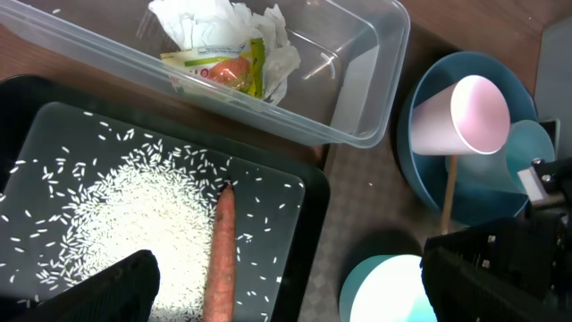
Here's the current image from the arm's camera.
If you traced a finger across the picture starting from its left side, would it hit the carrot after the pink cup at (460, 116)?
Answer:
no
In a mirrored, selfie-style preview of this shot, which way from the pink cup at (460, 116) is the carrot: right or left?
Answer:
right
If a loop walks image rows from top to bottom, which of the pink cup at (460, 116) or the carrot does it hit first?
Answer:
the pink cup
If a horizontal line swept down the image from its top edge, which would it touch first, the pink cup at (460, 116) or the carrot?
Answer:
the pink cup
